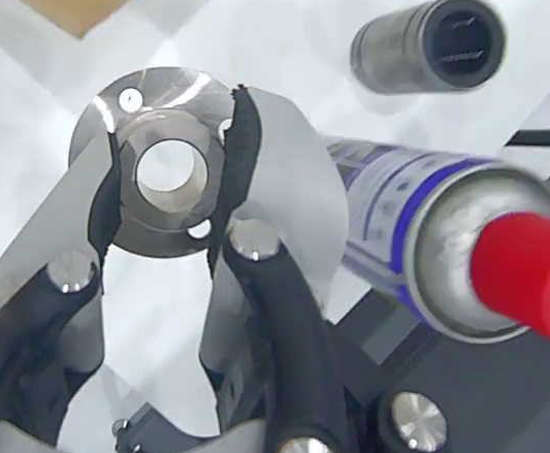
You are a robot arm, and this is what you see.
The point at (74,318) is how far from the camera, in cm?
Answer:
around 8 centimeters
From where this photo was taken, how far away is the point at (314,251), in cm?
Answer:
around 10 centimeters
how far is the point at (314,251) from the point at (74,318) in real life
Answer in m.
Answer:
around 0.05 meters
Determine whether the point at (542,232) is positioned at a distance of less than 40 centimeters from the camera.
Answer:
yes
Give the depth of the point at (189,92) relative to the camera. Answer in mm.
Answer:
around 124 millimeters
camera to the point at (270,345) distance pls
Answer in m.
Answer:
around 0.08 meters
